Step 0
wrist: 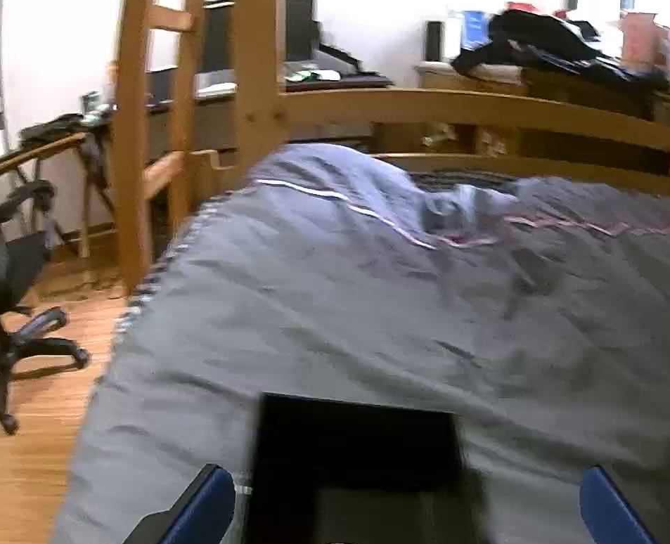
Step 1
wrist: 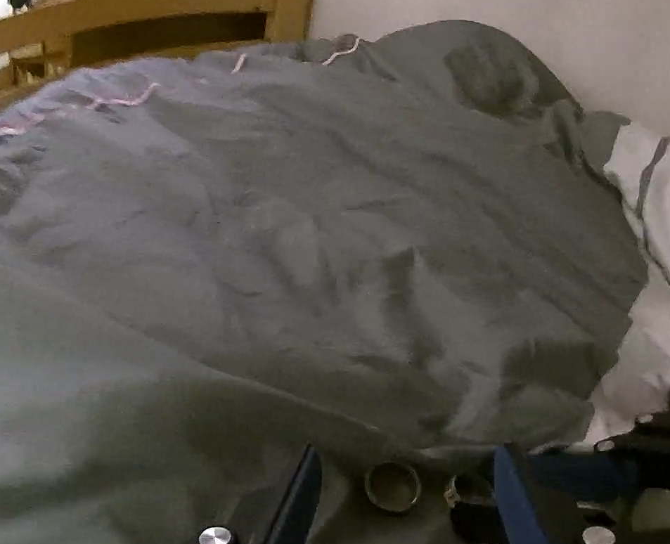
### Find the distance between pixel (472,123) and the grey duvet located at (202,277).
0.257 metres

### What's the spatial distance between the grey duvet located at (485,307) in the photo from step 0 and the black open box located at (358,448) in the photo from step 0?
0.233 metres

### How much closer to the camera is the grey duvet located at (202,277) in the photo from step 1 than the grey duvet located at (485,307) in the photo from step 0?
0.215 metres

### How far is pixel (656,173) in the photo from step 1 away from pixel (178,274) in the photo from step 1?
0.365 metres

